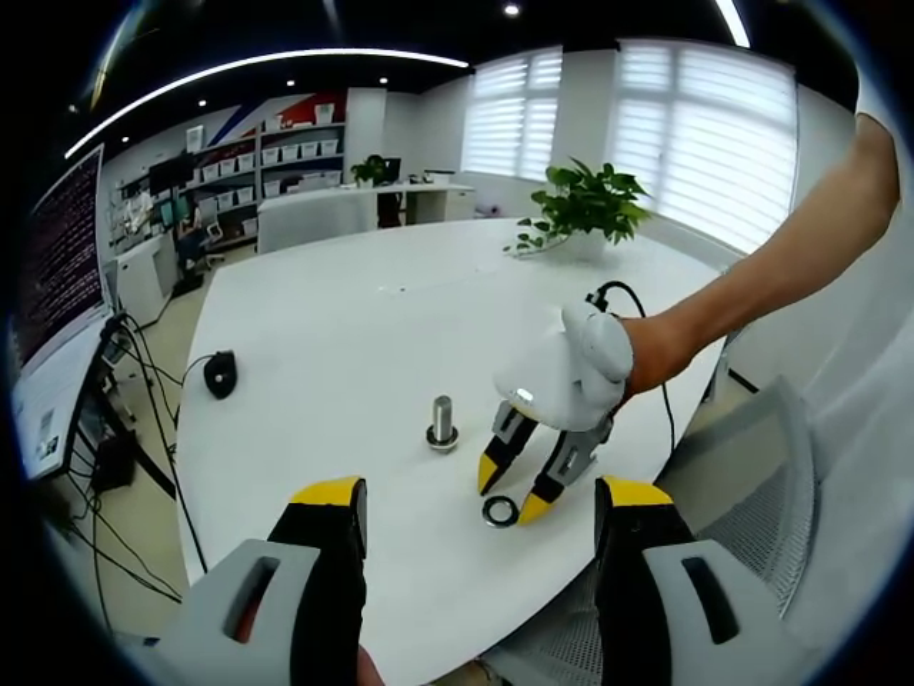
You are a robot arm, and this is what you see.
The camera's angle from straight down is 56 deg.
